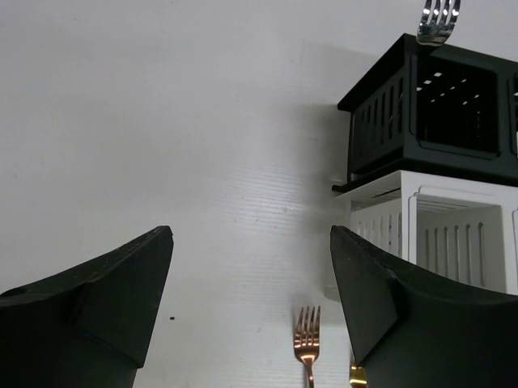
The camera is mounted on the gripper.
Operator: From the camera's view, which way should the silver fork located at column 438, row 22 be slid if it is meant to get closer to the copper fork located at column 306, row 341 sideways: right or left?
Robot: left
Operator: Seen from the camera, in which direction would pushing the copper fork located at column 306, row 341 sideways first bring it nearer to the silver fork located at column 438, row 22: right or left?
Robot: right
